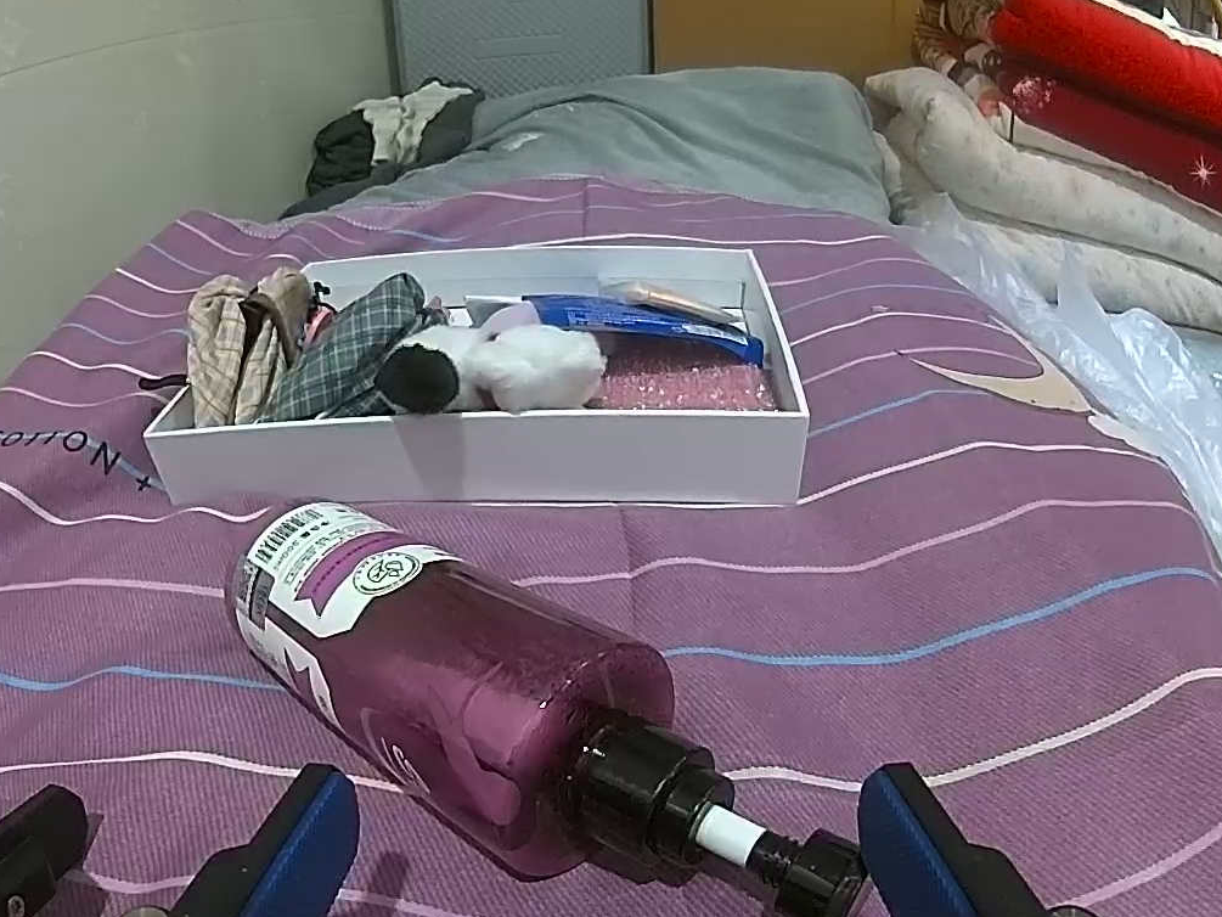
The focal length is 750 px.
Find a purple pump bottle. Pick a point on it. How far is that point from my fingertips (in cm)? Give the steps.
Where the fingertips would meet: at (611, 776), depth ≈ 12.9 cm
Purple pump bottle: at (511, 712), depth ≈ 13.9 cm
Ahead = object depth − fingertip depth = 13.9 − 12.9 = 1.0 cm
Right of the fingertips ≈ -1.9 cm
Down from the fingertips ≈ -1.0 cm
Total distance = √(ahead² + right² + down²) = √(1.0² + (-1.9)² + (-1.0)²) = 2.4 cm
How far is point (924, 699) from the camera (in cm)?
18.9
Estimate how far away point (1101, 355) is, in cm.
40.1
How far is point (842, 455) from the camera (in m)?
0.288
